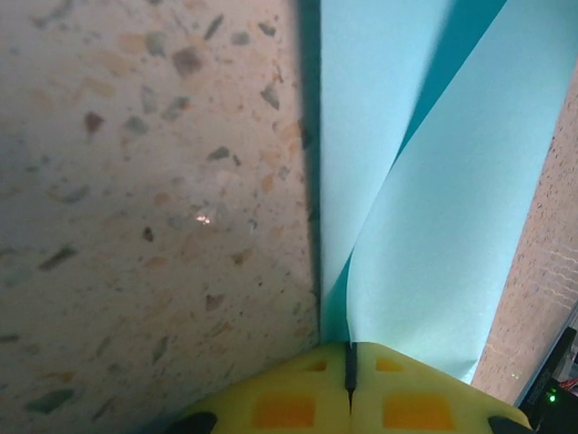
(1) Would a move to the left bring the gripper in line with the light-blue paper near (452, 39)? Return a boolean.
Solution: false
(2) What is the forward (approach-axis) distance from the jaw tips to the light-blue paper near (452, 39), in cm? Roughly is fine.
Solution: roughly 2 centimeters
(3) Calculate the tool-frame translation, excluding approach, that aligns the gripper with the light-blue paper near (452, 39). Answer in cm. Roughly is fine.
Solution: right by 2 centimeters, up by 6 centimeters
